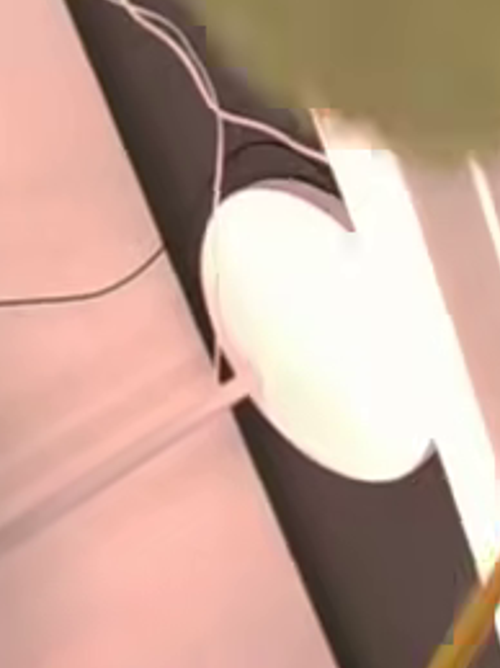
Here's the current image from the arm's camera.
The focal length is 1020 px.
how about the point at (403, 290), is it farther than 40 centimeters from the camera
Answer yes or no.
no
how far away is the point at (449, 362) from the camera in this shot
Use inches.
approx. 7.9 inches
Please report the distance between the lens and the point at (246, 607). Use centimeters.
approx. 200.1 centimeters
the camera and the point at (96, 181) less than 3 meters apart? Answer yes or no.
yes
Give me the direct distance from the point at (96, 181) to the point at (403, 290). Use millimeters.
approx. 1621 millimeters
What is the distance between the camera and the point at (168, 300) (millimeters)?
approx. 1855 millimeters
